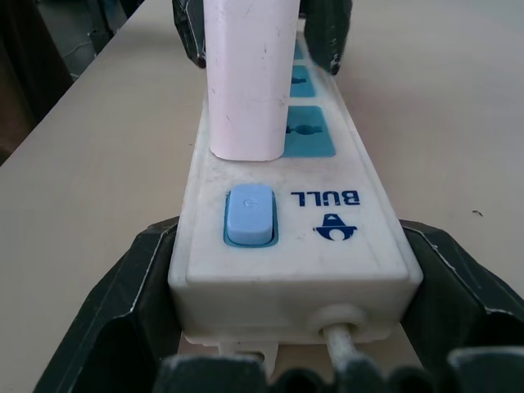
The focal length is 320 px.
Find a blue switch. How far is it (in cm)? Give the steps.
Location: (250, 215)
Edge pixels: (225, 215), (275, 215)
Apparent span = 275 - 225 = 50 px
Real span: about 1.2 cm
Depth = focal length * real span / apparent span = 320 * 1.2 / 50 = 7.7 cm
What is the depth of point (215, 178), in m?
0.09
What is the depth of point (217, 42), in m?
0.07
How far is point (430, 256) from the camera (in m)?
0.07
